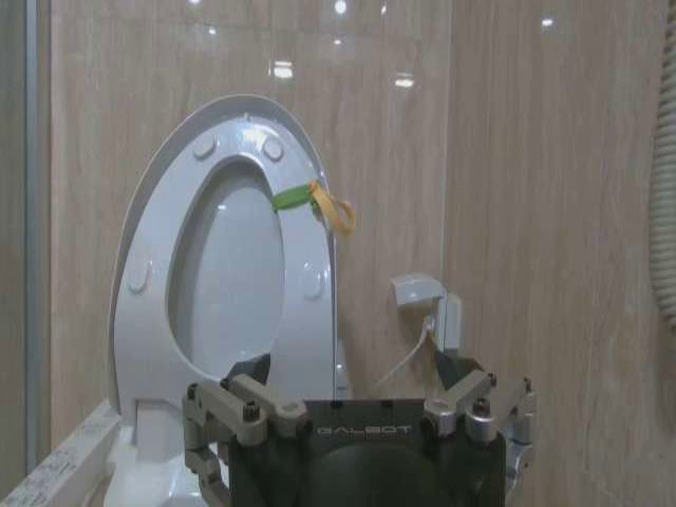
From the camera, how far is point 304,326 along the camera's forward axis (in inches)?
22.73

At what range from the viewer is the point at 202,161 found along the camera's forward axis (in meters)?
0.647

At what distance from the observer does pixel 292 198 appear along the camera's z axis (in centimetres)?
62.4

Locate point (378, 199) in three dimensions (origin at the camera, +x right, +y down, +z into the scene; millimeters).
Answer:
(105, -131, 968)

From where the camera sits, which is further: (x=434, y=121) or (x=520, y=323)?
(x=434, y=121)

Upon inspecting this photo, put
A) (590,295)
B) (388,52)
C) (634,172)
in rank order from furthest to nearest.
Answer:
(388,52) > (590,295) > (634,172)

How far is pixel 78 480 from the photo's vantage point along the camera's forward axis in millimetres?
561

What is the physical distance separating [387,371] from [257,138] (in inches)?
23.52

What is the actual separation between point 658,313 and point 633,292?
0.031 m

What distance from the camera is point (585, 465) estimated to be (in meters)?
0.412

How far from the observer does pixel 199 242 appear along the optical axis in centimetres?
65.3

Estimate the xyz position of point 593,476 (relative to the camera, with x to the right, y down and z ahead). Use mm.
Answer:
(297, 191, 398)

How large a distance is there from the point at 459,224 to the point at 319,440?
792mm

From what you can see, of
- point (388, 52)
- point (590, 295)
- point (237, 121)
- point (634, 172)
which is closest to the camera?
point (634, 172)

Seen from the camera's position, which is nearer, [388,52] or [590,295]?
[590,295]

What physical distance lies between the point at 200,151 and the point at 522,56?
0.592 meters

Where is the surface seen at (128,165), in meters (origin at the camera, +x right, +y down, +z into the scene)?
(-0.596, -0.200, 0.944)

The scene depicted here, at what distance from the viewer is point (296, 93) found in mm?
944

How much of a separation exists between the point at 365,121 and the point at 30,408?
1103mm

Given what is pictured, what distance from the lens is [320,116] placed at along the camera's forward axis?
0.951 metres

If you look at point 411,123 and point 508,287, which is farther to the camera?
point 411,123

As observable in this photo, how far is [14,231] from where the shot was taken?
0.888m

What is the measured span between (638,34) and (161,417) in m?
0.791
